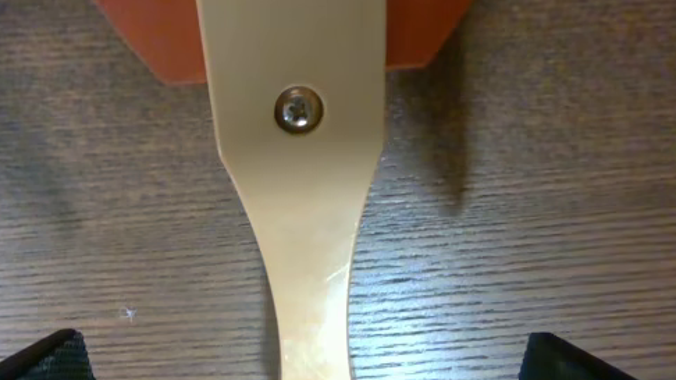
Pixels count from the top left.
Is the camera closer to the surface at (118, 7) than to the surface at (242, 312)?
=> Yes.
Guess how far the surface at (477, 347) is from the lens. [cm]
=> 13.8 centimetres, roughly.
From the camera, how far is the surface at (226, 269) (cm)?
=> 11.8 centimetres from the camera.
